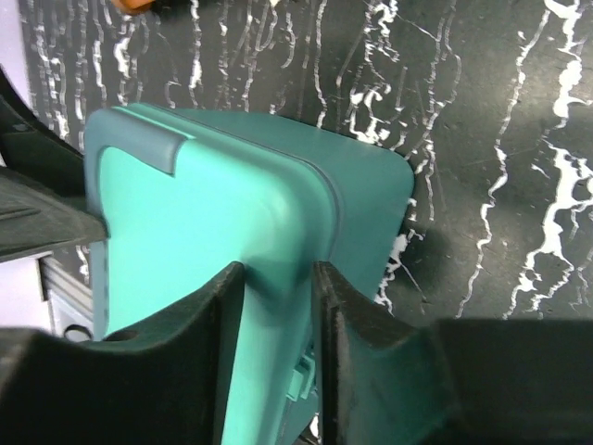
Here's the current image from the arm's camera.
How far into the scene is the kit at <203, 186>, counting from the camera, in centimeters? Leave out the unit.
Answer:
15.4
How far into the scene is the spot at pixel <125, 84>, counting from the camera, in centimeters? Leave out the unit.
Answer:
42.0
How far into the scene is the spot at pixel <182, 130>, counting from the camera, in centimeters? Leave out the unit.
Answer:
17.0
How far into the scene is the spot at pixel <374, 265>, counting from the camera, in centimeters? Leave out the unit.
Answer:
24.3
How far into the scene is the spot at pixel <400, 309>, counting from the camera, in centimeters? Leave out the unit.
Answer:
28.6
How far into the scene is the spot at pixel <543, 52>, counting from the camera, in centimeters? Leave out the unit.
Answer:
20.0
